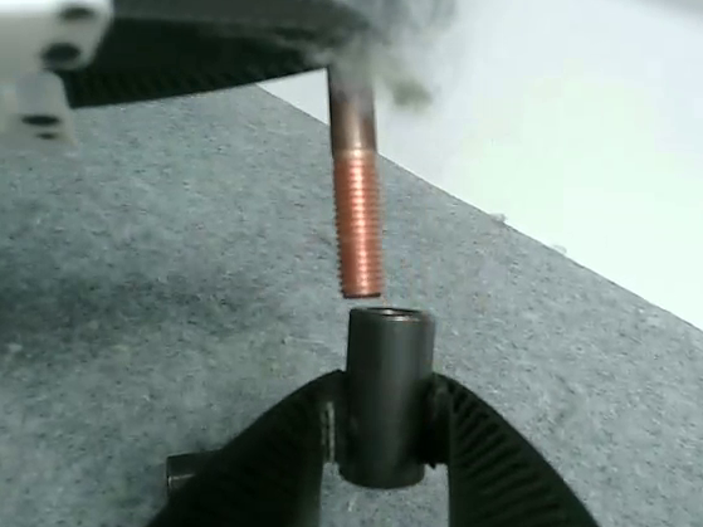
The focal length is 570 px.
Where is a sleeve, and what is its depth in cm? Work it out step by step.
Location: (389, 343)
Endpoints: (342, 394), (426, 401)
Size in the image = √((426 − 342)² + (401 − 394)²) = 84 px
Actual size ≈ 1.8 cm
Depth = focal length × actual size / size in the image = 570 × 1.8 / 84 = 12.2 cm
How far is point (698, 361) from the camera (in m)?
0.40
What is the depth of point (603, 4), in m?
0.43
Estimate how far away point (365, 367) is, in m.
0.12
